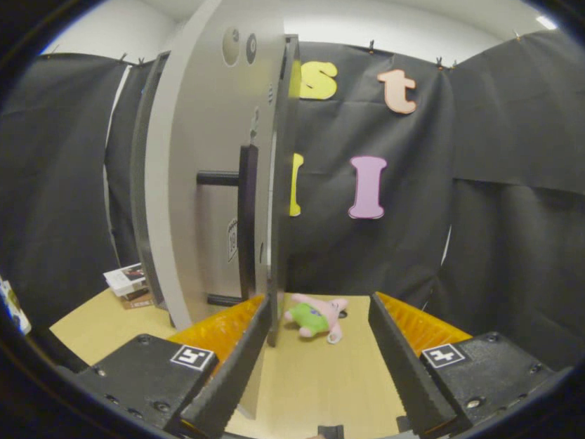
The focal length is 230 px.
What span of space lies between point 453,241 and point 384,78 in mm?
901

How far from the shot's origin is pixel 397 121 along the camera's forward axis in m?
0.805

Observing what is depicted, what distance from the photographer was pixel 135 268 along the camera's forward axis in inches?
30.30

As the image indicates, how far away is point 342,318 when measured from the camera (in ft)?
2.564

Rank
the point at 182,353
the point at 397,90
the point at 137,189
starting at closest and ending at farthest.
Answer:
the point at 182,353 → the point at 137,189 → the point at 397,90

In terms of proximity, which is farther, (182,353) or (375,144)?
(375,144)

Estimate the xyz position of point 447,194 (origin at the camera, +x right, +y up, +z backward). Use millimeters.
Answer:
(674, 118, -819)

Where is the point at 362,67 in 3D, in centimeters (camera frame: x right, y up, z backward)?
(29.7, 78.9, -76.3)

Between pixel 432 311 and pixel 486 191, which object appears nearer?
pixel 486 191

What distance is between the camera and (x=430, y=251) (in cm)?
90.0

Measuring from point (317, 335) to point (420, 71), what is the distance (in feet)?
4.401

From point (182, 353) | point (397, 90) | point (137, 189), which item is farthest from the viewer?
point (397, 90)

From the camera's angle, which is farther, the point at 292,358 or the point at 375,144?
the point at 375,144

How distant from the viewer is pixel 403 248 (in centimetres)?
93.4

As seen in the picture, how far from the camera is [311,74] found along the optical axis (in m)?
0.806

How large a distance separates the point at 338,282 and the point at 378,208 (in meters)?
0.450

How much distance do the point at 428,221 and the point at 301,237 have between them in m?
0.580

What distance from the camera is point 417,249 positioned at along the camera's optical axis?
36.09 inches

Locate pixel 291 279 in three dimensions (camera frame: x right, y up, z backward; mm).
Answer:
(-7, -338, -1071)

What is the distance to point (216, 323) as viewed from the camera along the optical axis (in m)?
0.114

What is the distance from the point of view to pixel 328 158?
901mm

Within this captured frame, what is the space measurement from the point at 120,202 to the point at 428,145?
61.59 inches

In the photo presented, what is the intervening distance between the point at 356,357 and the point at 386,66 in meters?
1.330
